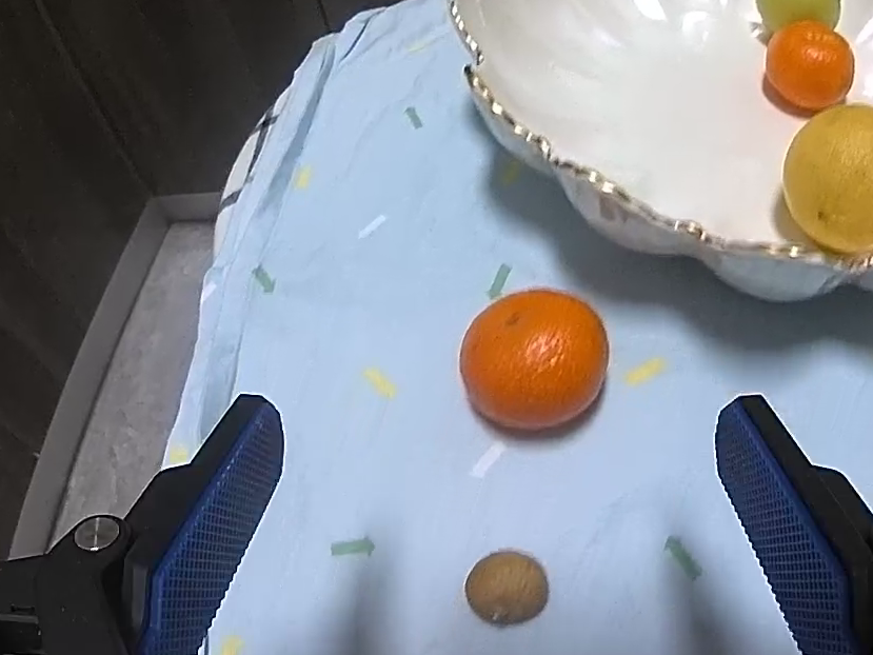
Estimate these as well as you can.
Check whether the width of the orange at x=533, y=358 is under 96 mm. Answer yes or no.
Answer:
Yes.
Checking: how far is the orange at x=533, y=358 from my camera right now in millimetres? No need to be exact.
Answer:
186 mm.
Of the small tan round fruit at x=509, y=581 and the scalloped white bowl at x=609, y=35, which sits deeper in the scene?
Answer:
The scalloped white bowl.
